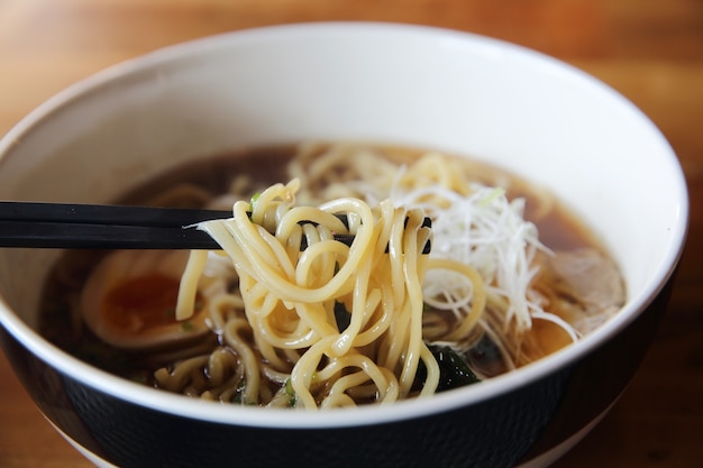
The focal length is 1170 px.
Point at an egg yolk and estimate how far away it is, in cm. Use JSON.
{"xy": [142, 303], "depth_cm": 37.2}
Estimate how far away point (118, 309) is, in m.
0.369
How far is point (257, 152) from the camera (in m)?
0.438
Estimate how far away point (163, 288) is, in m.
0.375
